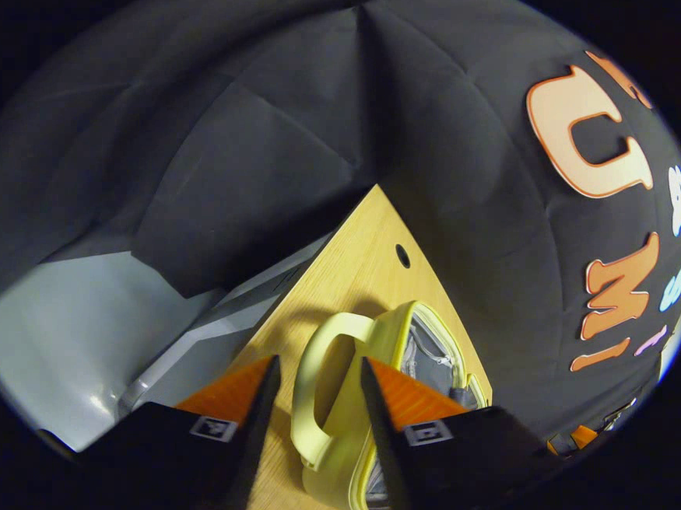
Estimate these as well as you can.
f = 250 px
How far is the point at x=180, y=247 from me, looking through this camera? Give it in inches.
Roughly 24 in.
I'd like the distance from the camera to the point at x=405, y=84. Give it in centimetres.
Around 36 cm.
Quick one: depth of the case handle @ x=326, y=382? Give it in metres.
I'd estimate 0.19 m.
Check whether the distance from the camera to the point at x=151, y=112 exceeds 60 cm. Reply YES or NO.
NO.
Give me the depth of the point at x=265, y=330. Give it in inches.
Maybe 7 in.
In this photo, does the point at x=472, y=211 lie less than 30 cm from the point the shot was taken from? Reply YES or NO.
NO.
